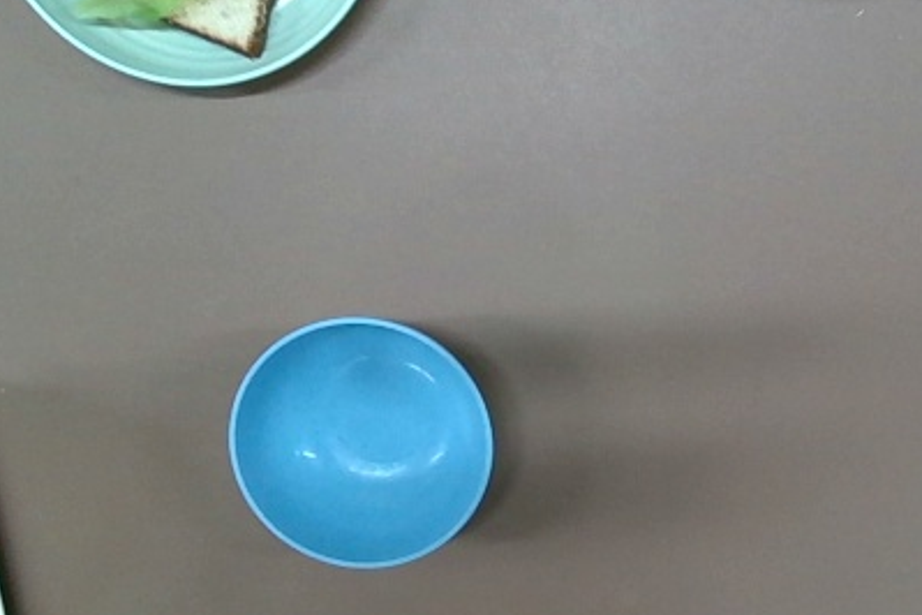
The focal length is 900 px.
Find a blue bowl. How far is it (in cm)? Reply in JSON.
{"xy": [359, 426], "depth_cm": 50.0}
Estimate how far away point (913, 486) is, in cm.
52.7
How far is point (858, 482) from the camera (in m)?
0.526
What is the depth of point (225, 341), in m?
0.503
